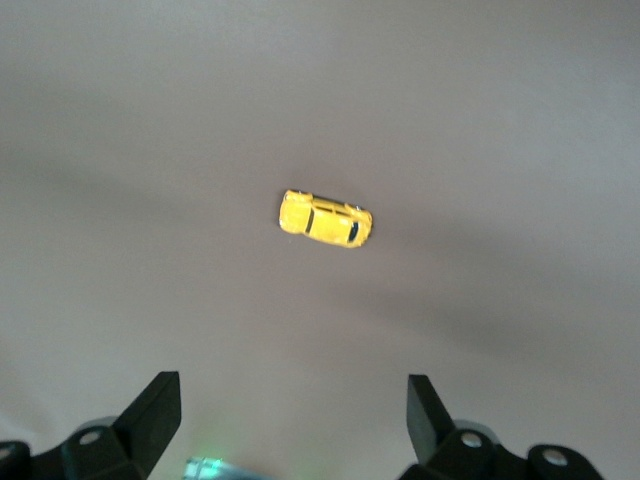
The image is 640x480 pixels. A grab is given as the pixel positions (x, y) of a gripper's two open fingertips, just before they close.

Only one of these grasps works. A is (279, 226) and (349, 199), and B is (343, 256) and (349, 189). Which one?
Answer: B

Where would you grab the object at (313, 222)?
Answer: [[320, 242], [331, 192]]

